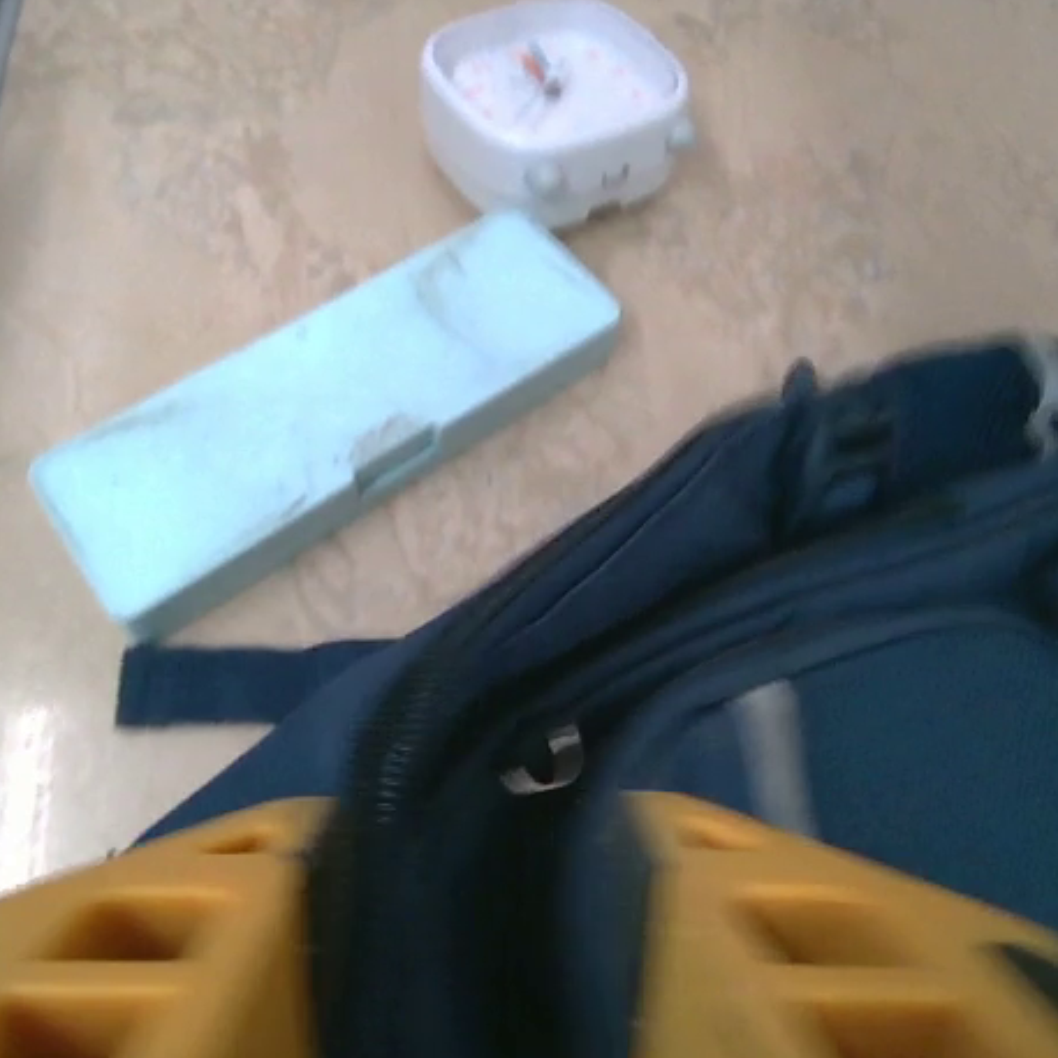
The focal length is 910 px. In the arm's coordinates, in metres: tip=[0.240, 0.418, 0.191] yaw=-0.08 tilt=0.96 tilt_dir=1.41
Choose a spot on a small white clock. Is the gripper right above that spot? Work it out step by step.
Small white clock: pixel (554, 103)
Spot straight below the gripper: (414, 930)
Offset right in the image ≈ 0.040 m
Offset up in the image ≈ 0.276 m
Image right, in the arm's axes = (cos(yaw), sin(yaw)) = (cos(-0.08), sin(-0.08)) = (0.997, -0.080)
Image up, in the arm's axes = (-sin(yaw), cos(yaw)) = (0.080, 0.997)
Move = offset right × image right + offset up × image up = 0.040 × (0.997, -0.080) + 0.276 × (0.080, 0.997) = (0.062, 0.272) m
Target = tip + move = (0.240, 0.418) + (0.062, 0.272) = (0.302, 0.690) m
Distance to move = √(0.062² + 0.272²) = 0.279 m
Lined up (within 0.02 m)? 0.279 ≥ 0.02, so no
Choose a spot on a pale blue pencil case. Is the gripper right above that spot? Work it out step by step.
Pale blue pencil case: pixel (329, 434)
Spot straight below the gripper: (414, 930)
Offset right in the image ≈ -0.032 m
Offset up in the image ≈ 0.141 m
Image right, in the arm's axes = (cos(yaw), sin(yaw)) = (cos(-0.08), sin(-0.08)) = (0.997, -0.080)
Image up, in the arm's axes = (-sin(yaw), cos(yaw)) = (0.080, 0.997)
Move = offset right × image right + offset up × image up = -0.032 × (0.997, -0.080) + 0.141 × (0.080, 0.997) = (-0.021, 0.143) m
Target = tip + move = (0.240, 0.418) + (-0.021, 0.143) = (0.219, 0.561) m
Distance to move = √((-0.021)² + 0.143²) = 0.145 m
Lined up (within 0.02 m)? 0.145 ≥ 0.02, so no
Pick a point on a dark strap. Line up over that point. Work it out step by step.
Dark strap: pixel (214, 681)
Spot straight below the gripper: (414, 930)
Offset right in the image ≈ -0.063 m
Offset up in the image ≈ 0.067 m
Image right, in the arm's axes = (cos(yaw), sin(yaw)) = (cos(-0.08), sin(-0.08)) = (0.997, -0.080)
Image up, in the arm's axes = (-sin(yaw), cos(yaw)) = (0.080, 0.997)
Move = offset right × image right + offset up × image up = -0.063 × (0.997, -0.080) + 0.067 × (0.080, 0.997) = (-0.057, 0.072) m
Target = tip + move = (0.240, 0.418) + (-0.057, 0.072) = (0.183, 0.490) m
Distance to move = √((-0.057)² + 0.072²) = 0.092 m
Lined up to begin with (within 0.02 m)? 0.092 ≥ 0.02, so no
